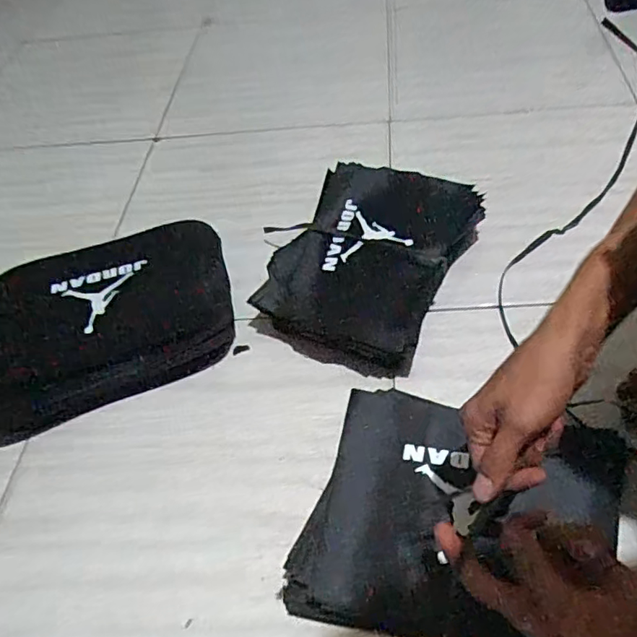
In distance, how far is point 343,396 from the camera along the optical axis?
589 millimetres

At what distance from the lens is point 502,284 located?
2.122 ft

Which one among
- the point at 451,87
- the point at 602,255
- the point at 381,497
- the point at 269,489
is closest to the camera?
the point at 602,255

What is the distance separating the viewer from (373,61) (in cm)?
99.8

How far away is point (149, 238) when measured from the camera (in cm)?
73.4

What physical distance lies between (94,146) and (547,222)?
0.711 metres

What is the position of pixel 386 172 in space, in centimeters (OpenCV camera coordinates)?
(9.1, -19.0, 71.4)

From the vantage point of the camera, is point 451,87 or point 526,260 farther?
point 451,87

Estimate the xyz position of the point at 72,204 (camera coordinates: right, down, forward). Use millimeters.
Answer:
(-365, -171, 873)

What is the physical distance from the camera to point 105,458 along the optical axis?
602 millimetres

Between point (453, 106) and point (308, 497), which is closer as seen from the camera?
point (308, 497)

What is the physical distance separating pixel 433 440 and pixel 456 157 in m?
0.502

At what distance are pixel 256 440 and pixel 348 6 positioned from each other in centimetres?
65.6

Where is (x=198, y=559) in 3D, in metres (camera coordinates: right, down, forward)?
(-0.109, 0.223, 0.525)

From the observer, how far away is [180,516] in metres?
0.558

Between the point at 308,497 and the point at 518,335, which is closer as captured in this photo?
the point at 308,497

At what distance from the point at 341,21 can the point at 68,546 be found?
2.625 feet

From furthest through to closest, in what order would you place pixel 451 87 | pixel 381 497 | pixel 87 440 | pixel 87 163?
pixel 451 87 > pixel 87 163 > pixel 87 440 > pixel 381 497

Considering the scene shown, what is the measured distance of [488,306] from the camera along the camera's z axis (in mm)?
636

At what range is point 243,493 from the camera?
0.558 meters

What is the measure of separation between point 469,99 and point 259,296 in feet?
2.368

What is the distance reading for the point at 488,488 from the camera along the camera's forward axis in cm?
37.0

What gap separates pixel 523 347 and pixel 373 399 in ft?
0.646
